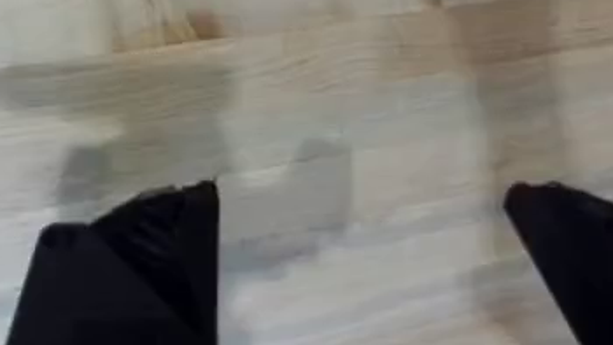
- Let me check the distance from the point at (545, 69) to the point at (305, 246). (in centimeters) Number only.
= 22.6
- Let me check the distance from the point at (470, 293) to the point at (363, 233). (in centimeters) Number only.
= 9.7
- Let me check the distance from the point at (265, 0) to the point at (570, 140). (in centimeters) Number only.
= 25.9
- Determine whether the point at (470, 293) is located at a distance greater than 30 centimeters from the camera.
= yes
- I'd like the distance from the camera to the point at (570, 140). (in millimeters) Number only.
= 516
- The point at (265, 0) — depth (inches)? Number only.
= 16.9
